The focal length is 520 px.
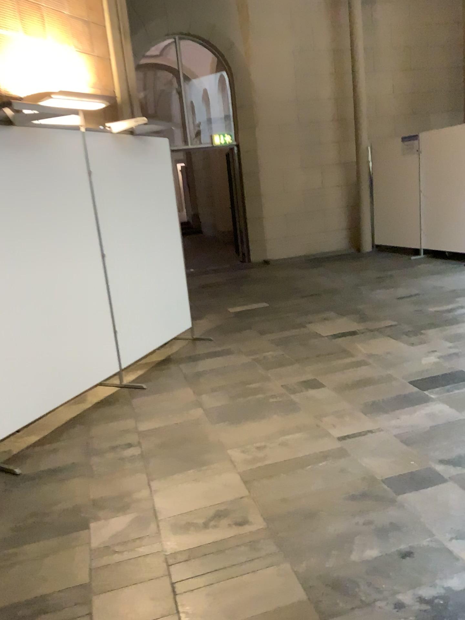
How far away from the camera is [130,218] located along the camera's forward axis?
4207mm

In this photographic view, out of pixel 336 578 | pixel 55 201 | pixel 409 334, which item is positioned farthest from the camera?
pixel 409 334

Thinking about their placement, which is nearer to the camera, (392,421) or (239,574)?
(239,574)

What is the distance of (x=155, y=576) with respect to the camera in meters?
2.02

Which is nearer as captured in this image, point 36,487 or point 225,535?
point 225,535

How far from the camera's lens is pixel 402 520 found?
2178 millimetres

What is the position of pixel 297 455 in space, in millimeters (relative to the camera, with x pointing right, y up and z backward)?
(347, -793, -2775)

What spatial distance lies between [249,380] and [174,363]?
0.83 meters

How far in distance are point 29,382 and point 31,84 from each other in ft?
6.77

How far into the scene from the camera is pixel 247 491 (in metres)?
2.51

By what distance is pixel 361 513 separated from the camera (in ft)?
7.38

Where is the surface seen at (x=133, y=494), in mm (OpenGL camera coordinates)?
(-504, -934, -2588)

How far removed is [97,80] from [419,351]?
3.42 m

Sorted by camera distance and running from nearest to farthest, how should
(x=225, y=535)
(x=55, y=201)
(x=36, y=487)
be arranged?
(x=225, y=535)
(x=36, y=487)
(x=55, y=201)

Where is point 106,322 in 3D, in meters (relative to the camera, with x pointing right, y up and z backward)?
(-0.97, -0.11, -3.92)

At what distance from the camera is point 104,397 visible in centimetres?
387

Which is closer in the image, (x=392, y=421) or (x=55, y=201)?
(x=392, y=421)

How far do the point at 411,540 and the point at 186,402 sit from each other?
1.91 metres

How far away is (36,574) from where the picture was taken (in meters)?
2.11

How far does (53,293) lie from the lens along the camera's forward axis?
341 cm

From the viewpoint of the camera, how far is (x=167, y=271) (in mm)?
4762

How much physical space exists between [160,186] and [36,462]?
2.62 metres

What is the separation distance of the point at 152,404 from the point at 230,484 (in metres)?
1.23
